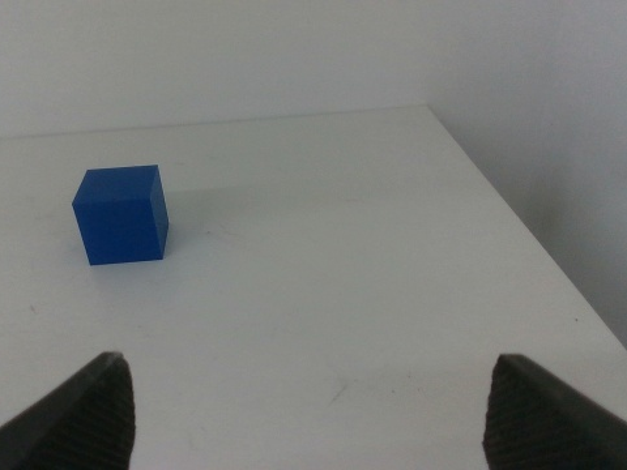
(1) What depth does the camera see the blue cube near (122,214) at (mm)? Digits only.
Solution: 384
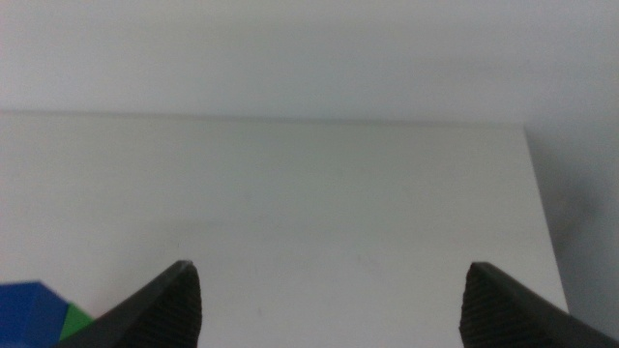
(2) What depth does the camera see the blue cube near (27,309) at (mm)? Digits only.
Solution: 377
